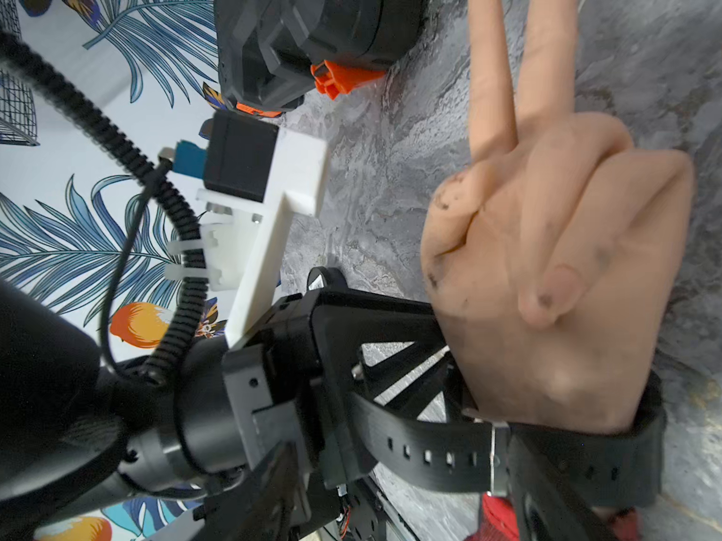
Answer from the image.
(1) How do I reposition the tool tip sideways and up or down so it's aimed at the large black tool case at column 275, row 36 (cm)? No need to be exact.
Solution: left: 10; up: 13
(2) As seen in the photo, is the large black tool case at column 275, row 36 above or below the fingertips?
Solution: above
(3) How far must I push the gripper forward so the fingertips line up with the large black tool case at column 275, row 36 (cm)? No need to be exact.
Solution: 21
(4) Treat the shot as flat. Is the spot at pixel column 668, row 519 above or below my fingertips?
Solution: below
